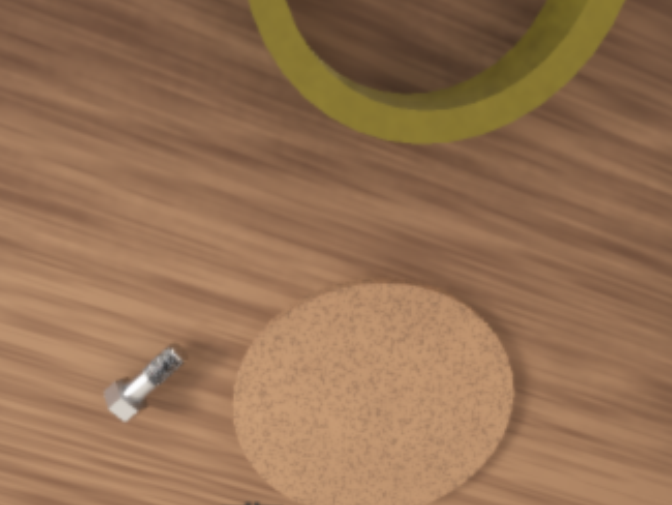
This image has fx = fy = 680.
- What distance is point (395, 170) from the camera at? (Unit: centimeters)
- ~20.7 centimeters.
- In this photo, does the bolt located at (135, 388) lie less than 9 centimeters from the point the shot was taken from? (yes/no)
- No.
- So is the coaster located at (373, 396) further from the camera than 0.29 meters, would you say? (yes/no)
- No.
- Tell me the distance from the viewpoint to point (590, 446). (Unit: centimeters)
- ~25.6 centimeters.
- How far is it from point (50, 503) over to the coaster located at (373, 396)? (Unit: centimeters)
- ~12.7 centimeters.
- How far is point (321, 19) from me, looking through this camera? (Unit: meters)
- ~0.188 meters.
